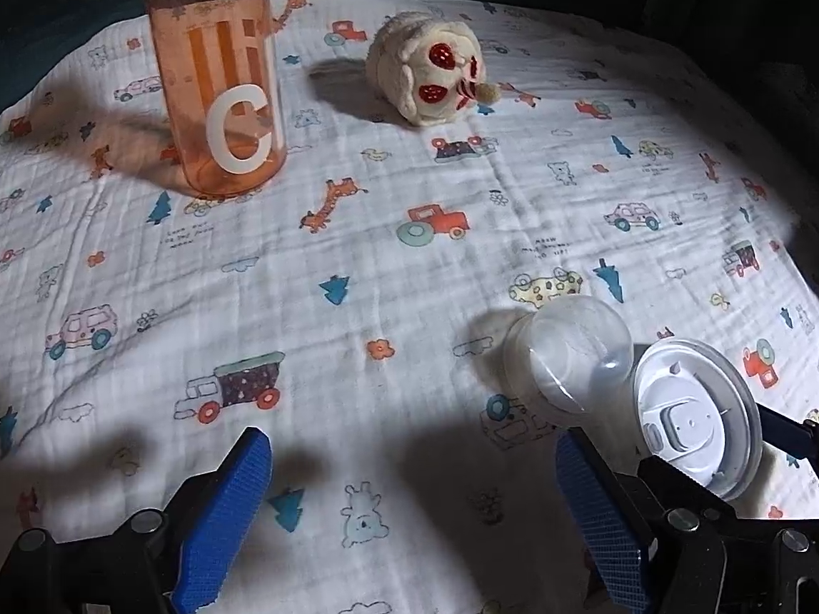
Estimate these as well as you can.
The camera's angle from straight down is 34°.
